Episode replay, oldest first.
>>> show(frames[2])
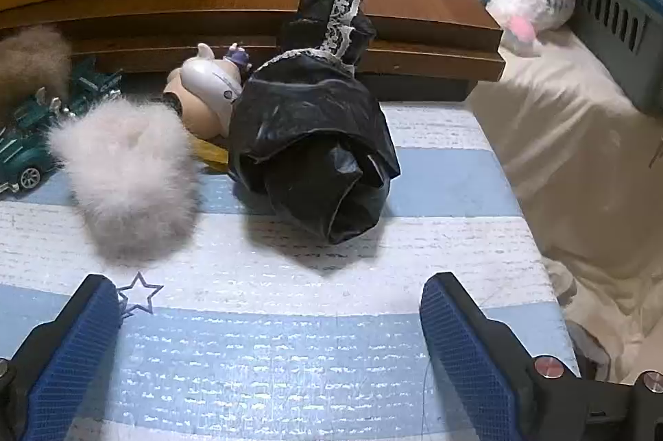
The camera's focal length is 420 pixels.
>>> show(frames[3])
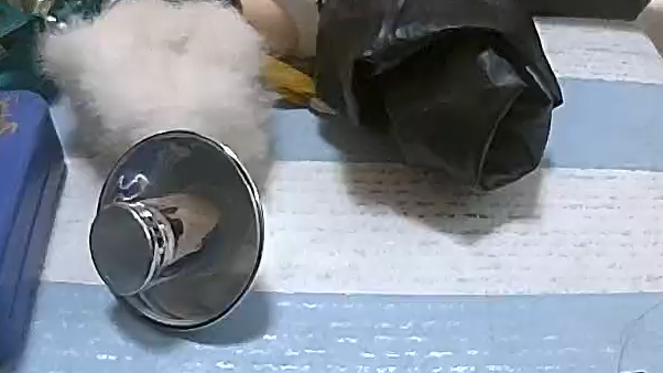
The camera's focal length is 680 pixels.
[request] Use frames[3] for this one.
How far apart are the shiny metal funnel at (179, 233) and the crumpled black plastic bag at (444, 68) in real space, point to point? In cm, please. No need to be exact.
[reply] 6cm
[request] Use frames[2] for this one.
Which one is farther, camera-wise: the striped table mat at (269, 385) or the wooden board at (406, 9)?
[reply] The wooden board
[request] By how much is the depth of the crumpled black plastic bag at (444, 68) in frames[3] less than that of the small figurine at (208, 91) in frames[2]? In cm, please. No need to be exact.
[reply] 2cm
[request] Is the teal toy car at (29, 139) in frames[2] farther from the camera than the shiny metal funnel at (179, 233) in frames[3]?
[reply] Yes
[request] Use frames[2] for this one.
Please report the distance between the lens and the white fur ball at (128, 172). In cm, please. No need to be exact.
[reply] 12cm
